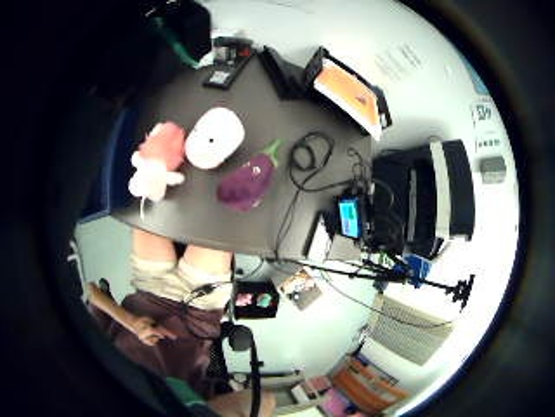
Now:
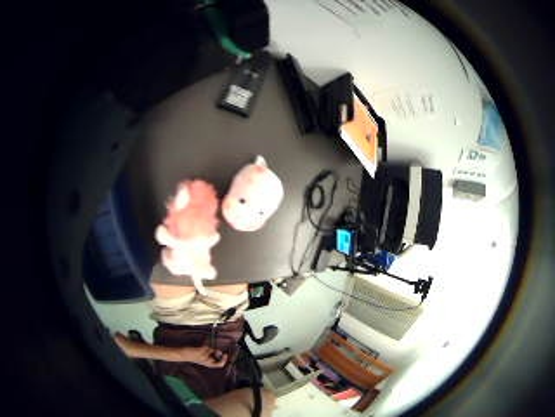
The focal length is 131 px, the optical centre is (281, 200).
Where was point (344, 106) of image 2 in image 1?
[317, 68]
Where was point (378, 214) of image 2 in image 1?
[403, 204]
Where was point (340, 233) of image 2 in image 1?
[343, 207]
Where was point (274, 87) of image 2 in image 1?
[255, 68]
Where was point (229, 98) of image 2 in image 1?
[212, 78]
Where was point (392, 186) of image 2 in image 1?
[415, 170]
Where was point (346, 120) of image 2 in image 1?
[317, 74]
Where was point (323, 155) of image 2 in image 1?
[311, 119]
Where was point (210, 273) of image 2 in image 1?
[146, 179]
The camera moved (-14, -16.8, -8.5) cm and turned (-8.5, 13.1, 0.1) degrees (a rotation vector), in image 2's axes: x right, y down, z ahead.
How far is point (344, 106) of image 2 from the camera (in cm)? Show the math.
Same point in image 1: (317, 68)
Lens distortion: too large to triangulate
Depth by eye: about 32.3 cm
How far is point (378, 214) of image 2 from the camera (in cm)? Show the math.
Same point in image 1: (403, 204)
Lens distortion: too large to triangulate
Depth by eye: about 76.1 cm
